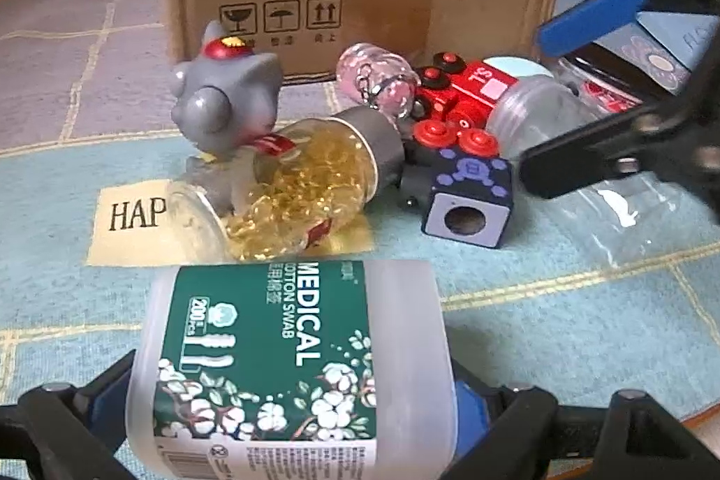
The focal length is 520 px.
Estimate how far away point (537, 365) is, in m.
0.173
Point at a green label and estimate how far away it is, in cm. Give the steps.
Location: (287, 369)
Endpoints: (159, 367), (373, 373)
Size in the image = sqrt((373 - 159)^2 + (373 - 367)^2) = 214 px
True size ≈ 5.2 cm
Distance = focal length * true size / size in the image = 520 * 5.2 / 214 = 12.6 cm
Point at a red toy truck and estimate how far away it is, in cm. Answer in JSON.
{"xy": [464, 93], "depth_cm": 25.6}
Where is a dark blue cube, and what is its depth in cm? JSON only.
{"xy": [466, 199], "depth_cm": 19.8}
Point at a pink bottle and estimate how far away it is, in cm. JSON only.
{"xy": [376, 82], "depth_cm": 25.0}
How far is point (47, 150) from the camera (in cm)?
25.9
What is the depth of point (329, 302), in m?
0.135
